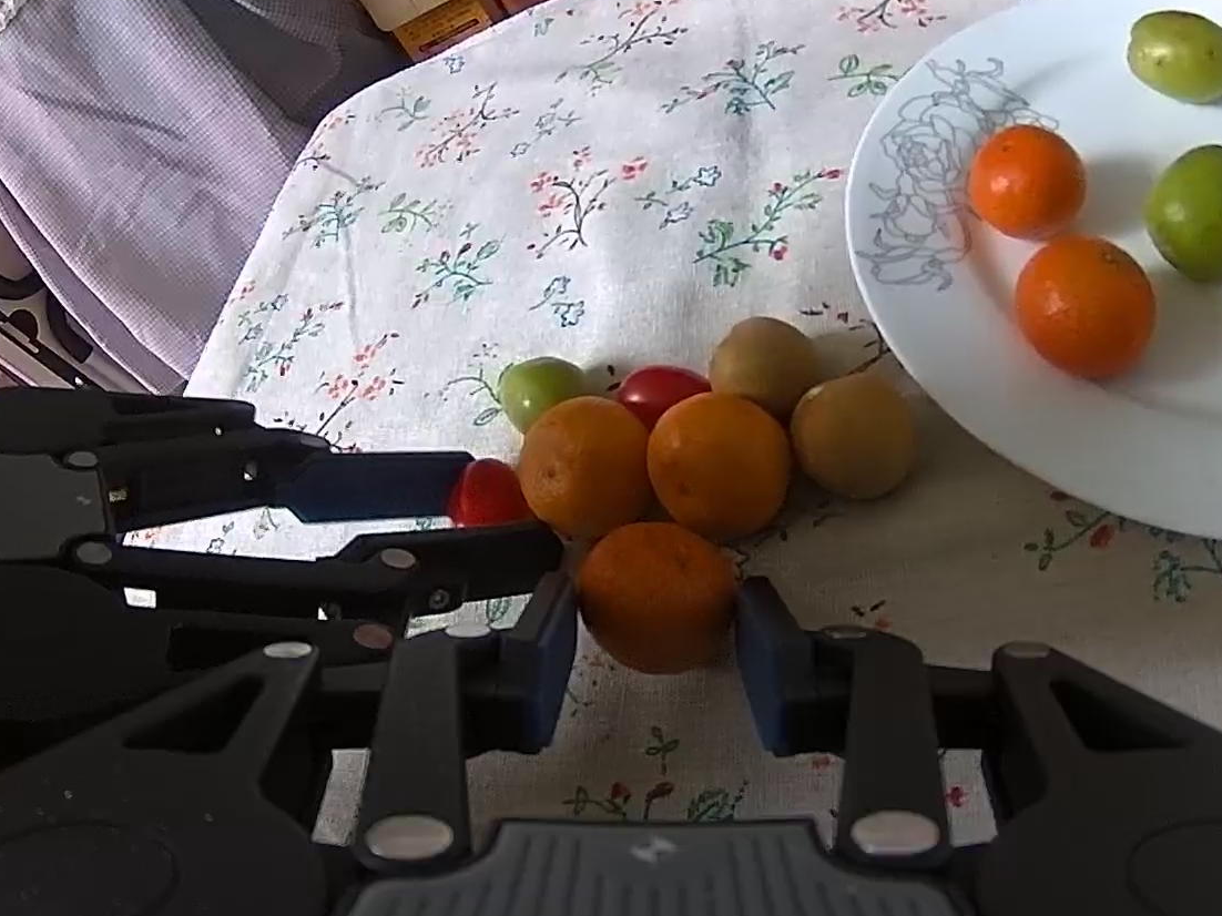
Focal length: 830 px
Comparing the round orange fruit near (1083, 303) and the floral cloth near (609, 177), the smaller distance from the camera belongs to the round orange fruit.
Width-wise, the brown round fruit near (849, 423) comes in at 2.6 centimetres.
